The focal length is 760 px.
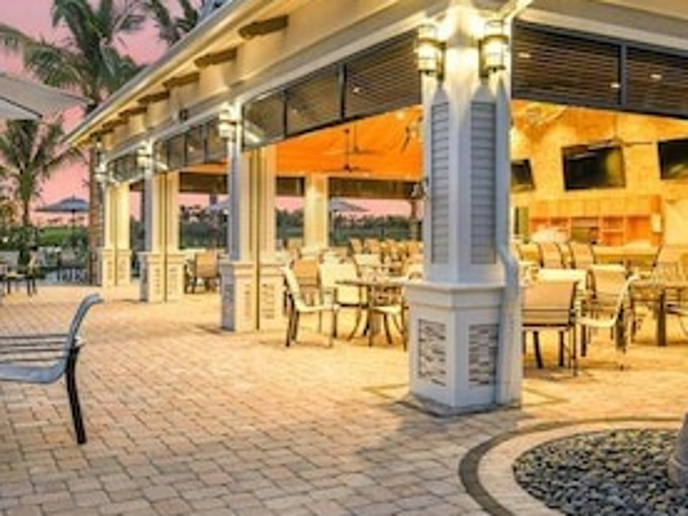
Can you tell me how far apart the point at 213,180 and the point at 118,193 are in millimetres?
2283

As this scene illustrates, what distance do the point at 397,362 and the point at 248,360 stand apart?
1.64 m

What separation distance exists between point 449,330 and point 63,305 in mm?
10996

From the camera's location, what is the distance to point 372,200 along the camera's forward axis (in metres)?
22.6

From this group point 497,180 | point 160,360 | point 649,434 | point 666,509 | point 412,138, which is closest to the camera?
point 666,509

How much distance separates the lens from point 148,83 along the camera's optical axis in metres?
11.3

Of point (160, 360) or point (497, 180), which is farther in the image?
point (160, 360)

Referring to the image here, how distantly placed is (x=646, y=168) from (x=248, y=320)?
28.5ft

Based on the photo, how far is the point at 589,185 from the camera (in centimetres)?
1535

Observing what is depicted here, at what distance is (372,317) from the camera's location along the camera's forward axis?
970 centimetres

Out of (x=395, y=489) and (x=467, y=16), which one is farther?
(x=467, y=16)

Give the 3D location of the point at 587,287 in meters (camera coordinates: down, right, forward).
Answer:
(0.38, 3.15, 9.63)

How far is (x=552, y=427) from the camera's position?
544 centimetres

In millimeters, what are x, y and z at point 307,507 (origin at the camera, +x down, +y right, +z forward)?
(1268, -176, 3964)

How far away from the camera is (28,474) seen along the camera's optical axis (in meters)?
4.58

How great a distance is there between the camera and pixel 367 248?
16993 mm

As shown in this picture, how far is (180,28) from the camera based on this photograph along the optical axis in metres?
22.2

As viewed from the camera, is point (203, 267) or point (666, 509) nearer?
point (666, 509)

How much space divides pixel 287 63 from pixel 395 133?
6217 mm

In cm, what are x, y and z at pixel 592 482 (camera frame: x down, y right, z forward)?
(123, 138, 418)

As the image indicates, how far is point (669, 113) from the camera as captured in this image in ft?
23.1

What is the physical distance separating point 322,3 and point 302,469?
506 centimetres

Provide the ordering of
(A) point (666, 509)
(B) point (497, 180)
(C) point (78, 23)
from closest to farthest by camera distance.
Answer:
(A) point (666, 509) < (B) point (497, 180) < (C) point (78, 23)
